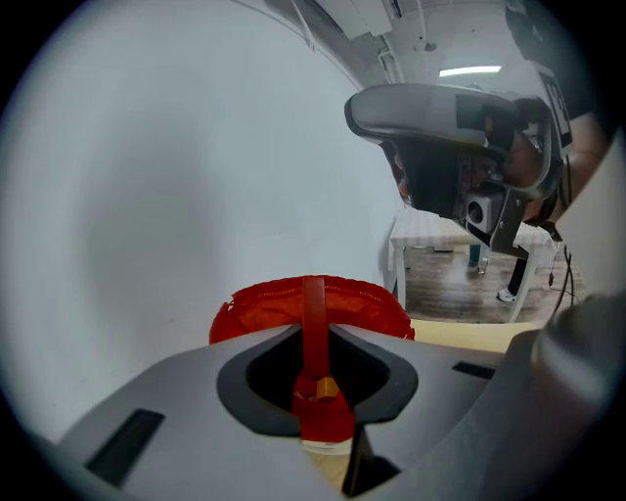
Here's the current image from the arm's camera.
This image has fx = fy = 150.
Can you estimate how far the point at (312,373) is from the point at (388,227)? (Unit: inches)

roughly 53.8 in

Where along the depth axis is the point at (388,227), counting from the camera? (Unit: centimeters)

roughly 122.6 cm

